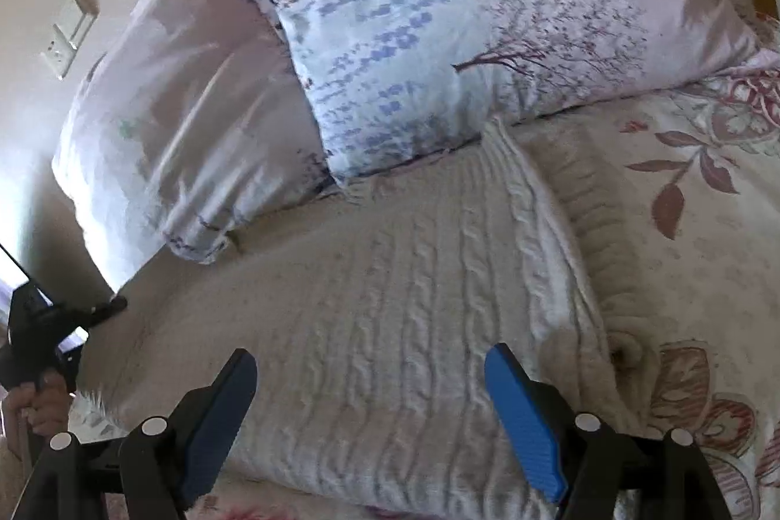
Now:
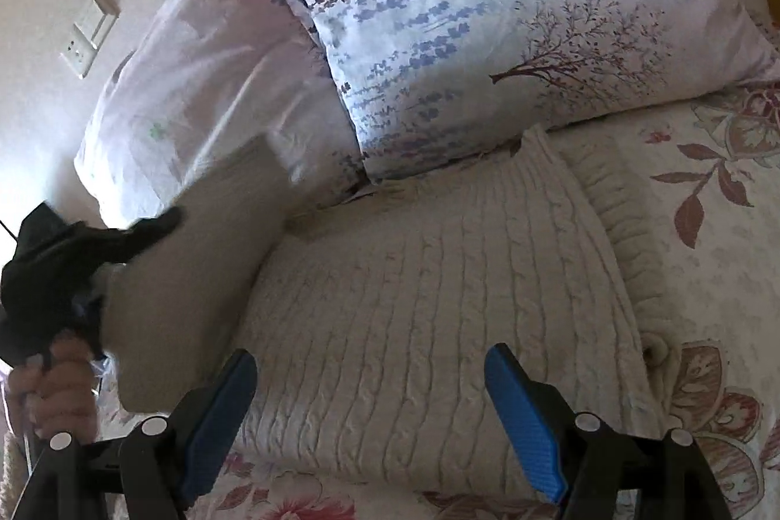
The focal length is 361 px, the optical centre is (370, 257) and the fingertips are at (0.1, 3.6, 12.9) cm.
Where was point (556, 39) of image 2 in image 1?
[522, 25]
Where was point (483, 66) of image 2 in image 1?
[446, 56]
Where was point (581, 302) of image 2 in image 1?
[539, 300]
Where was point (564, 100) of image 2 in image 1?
[532, 89]
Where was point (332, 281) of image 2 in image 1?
[280, 282]
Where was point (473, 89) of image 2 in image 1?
[435, 80]
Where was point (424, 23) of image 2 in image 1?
[386, 13]
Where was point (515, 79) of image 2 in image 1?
[479, 68]
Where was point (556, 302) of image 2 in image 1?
[512, 300]
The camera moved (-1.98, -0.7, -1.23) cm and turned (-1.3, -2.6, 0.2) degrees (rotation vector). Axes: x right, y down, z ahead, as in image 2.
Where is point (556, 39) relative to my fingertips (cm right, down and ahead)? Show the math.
In image 1: (522, 25)
Lens distortion: noticeable, but triangulation still works here
With the camera's turn undone = (522, 25) rotated by (1.3, 2.6, -0.2) degrees = (543, 8)
Disparity in y = 8 - 39 = -31 px
Pixels from centre = 8 - 257 = -249 px
Depth = (focal length · move down - pixels from centre · move ahead) / disparity = (361 · (-0.7) - (-249) · (-1.23)) / (-31) = (-252.7 - 306.27) / (-31) = -558.97 / (-31) = 18.0 cm
Right of the camera ≈ 12.1 cm
Down from the camera ≈ -14.2 cm
Offset = (right, down, depth) - fingertips = (12.1, -14.2, 18.0) - (0.1, 3.6, 12.9) = (12.0, -17.8, 5.1) cm
Would closing now pinch that exact spot? no
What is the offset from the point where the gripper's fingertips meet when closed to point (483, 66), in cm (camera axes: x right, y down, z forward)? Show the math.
In image 1: (446, 56)
Lens distortion: noticeable, but triangulation still works here
With the camera's turn undone = (446, 56) rotated by (1.3, 2.6, -0.2) degrees = (464, 43)
Disparity in y = 43 - 66 = -23 px
Pixels from centre = 43 - 257 = -214 px
Depth = (focal length · move down - pixels from centre · move ahead) / disparity = (361 · (-0.7) - (-214) · (-1.23)) / (-23) = (-252.7 - 263.22) / (-23) = -515.92 / (-23) = 22.4 cm
Right of the camera ≈ 8.1 cm
Down from the camera ≈ -13.7 cm
Offset = (right, down, depth) - fingertips = (8.1, -13.7, 22.4) - (0.1, 3.6, 12.9) = (8.0, -17.3, 9.5) cm
Would closing now pinch that exact spot? no
